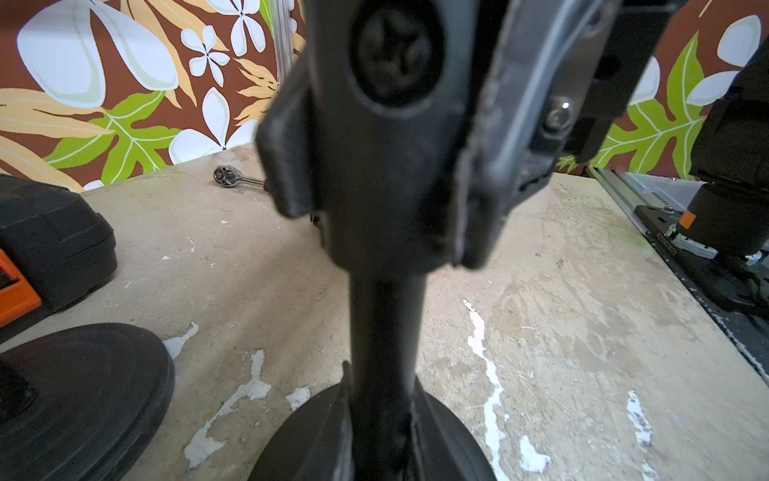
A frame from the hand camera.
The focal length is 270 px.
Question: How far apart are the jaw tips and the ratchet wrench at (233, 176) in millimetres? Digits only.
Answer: 386

